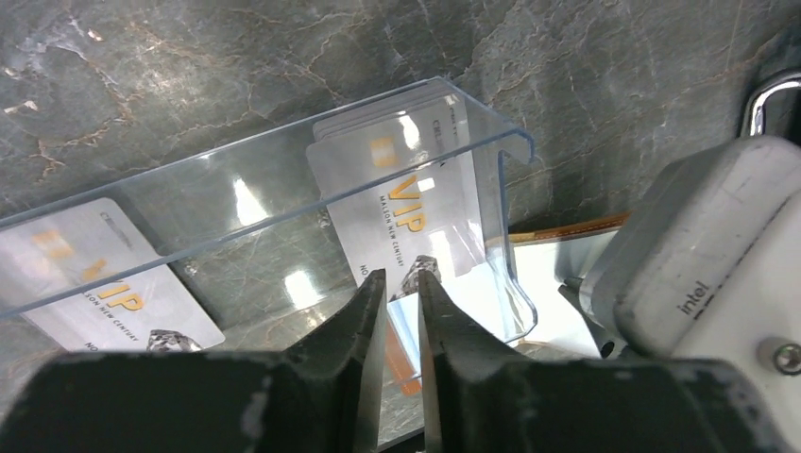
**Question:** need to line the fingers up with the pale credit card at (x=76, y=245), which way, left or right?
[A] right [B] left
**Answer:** B

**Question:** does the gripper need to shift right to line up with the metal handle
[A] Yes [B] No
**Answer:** A

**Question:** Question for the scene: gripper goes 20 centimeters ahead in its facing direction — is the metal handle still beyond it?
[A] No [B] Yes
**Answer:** A

